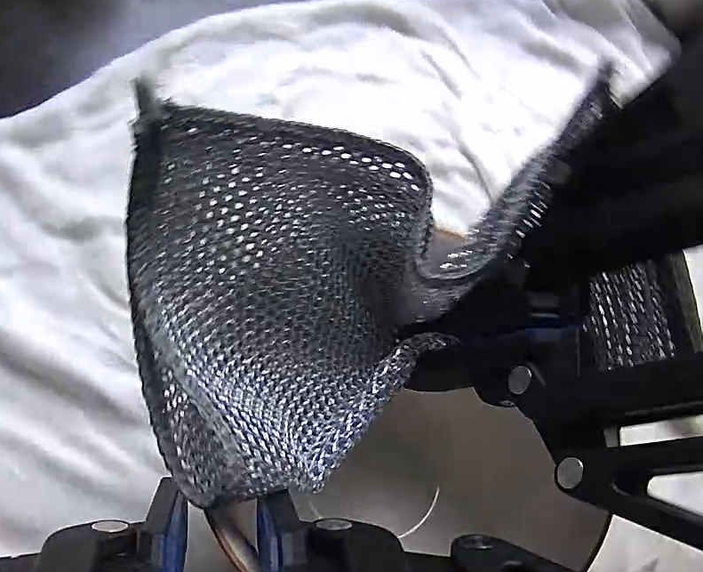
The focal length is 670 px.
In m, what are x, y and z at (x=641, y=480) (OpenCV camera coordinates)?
(0.059, 0.037, 0.120)

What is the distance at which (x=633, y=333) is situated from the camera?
14.4 cm

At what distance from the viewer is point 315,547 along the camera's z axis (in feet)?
0.349

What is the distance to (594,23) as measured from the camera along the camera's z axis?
0.341 meters

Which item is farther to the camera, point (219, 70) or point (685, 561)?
point (219, 70)

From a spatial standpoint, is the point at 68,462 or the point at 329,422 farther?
the point at 68,462

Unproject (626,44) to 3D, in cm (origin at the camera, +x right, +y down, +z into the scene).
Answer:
(16.0, -13.6, 33.9)

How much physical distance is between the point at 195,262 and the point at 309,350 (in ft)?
0.097

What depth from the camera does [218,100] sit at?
257 mm

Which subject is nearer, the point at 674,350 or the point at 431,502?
the point at 674,350

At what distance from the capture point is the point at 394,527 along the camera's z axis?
200 mm

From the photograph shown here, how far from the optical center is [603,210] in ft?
0.484

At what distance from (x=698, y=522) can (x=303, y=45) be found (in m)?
0.244

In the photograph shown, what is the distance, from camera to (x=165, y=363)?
127 millimetres

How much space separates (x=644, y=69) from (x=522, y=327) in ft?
0.825

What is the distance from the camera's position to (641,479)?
12.0cm

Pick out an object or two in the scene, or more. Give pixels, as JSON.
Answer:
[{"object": "white bowl", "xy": [450, 525]}, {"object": "grey mesh scrubbing cloth", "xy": [279, 274]}]

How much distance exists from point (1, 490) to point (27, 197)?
0.350 feet
